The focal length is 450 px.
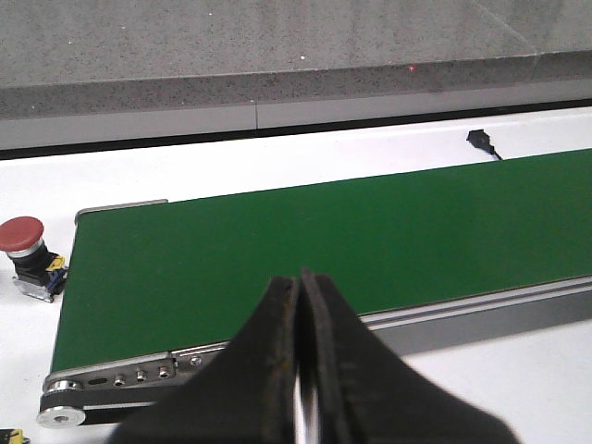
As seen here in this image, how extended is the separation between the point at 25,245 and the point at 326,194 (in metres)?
0.258

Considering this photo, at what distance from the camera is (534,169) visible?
45.6cm

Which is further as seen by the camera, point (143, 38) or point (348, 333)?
point (143, 38)

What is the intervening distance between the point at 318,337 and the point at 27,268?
383 mm

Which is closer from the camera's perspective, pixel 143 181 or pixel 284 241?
pixel 284 241

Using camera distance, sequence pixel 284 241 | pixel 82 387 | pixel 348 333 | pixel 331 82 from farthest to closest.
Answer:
pixel 331 82 > pixel 284 241 > pixel 82 387 > pixel 348 333

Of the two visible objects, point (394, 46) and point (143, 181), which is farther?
point (394, 46)

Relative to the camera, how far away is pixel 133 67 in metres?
0.540

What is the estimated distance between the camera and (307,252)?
37.5 centimetres

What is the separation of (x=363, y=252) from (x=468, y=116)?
0.382 metres

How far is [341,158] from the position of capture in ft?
1.894

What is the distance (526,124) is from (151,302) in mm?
560

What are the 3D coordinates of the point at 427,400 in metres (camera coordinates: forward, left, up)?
(0.064, -0.018, -0.028)

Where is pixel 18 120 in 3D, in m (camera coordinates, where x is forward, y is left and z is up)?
(0.533, 0.325, 0.094)

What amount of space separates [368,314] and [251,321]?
0.258 metres

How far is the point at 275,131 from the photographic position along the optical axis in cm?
62.3

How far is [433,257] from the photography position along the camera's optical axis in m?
0.372

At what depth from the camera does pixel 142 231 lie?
1.274 feet

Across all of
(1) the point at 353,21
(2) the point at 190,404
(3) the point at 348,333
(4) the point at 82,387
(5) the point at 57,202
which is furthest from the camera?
(1) the point at 353,21

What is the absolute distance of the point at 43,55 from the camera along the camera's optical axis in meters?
0.555

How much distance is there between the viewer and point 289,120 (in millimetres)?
607

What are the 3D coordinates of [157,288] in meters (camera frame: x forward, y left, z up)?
(0.346, 0.106, -0.066)

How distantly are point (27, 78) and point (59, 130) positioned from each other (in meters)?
0.068
